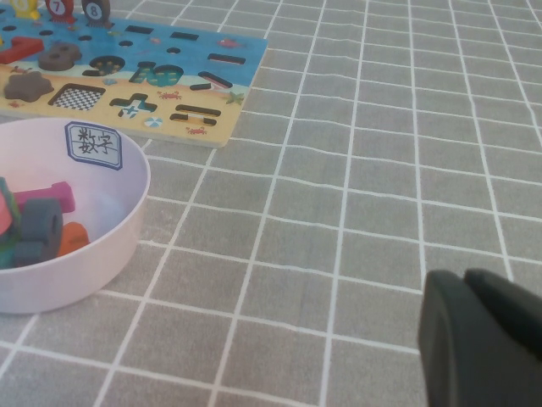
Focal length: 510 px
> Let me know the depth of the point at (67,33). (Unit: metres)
0.480 m
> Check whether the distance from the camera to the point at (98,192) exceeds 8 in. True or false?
true
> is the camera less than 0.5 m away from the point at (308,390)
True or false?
true
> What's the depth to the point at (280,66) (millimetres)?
461 mm
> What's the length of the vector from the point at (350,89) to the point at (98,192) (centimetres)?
23.1 cm
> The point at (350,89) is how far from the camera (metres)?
0.436 m
